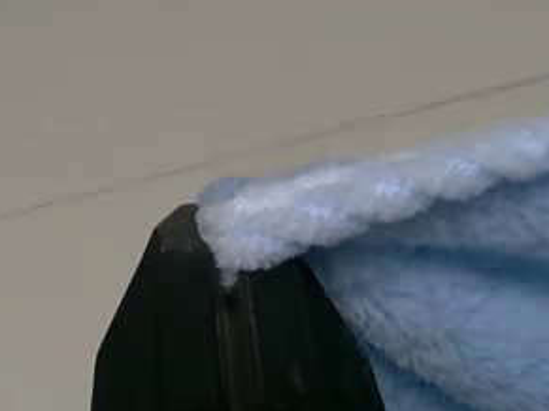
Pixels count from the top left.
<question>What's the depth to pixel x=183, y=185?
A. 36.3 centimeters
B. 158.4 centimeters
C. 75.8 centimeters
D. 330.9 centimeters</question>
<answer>A. 36.3 centimeters</answer>
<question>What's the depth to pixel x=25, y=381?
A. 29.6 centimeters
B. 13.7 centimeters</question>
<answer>A. 29.6 centimeters</answer>
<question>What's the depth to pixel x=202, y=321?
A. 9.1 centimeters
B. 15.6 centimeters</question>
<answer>A. 9.1 centimeters</answer>
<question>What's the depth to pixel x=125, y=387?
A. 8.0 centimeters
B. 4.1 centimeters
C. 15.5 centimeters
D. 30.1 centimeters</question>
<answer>A. 8.0 centimeters</answer>
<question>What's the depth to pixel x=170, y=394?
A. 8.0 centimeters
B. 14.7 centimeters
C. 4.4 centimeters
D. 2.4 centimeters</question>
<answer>A. 8.0 centimeters</answer>
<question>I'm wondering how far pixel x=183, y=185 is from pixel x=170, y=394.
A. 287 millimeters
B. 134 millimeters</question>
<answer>A. 287 millimeters</answer>
